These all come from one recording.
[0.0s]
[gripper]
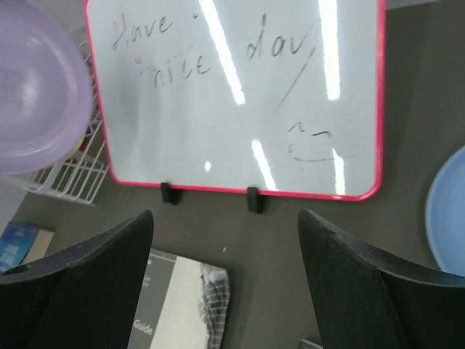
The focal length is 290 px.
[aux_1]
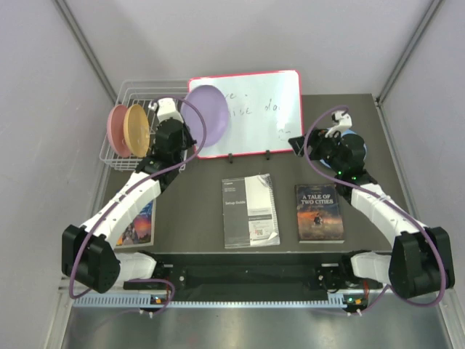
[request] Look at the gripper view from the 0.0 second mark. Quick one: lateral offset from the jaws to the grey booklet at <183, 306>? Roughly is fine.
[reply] 57 millimeters left
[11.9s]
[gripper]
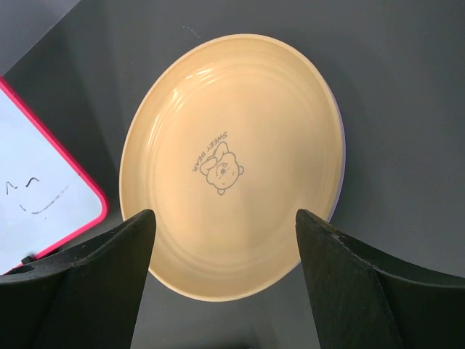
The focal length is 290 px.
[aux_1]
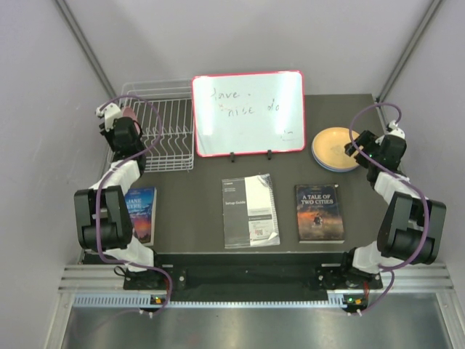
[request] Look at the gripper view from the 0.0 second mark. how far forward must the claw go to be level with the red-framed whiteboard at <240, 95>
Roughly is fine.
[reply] 210 millimeters
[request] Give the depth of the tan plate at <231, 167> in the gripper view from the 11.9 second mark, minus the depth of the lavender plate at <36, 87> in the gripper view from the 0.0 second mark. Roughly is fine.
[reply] -85 millimeters
